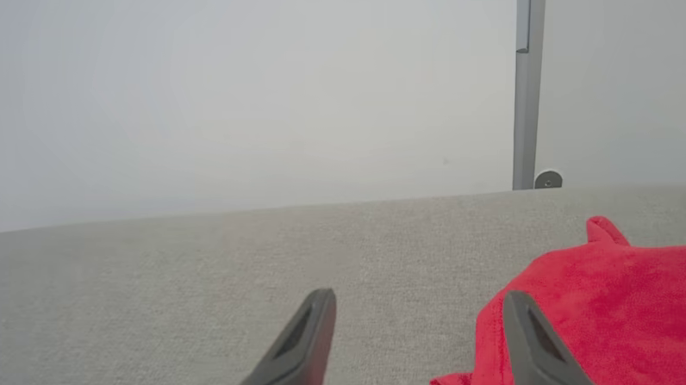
distance camera to the garment @ (639,349) - 7.2 in
distance camera to pixel (664,195) - 15.1 in
camera range to pixel (321,212) - 18.2 in
pixel (599,363) distance from lens - 7.2 in
pixel (238,195) depth value - 29.1 in
estimated depth of pixel (2,251) - 22.0 in
pixel (542,32)/pixel (333,214) closer to camera - pixel (333,214)
the garment @ (639,349) distance from pixel (2,251) - 26.3 in
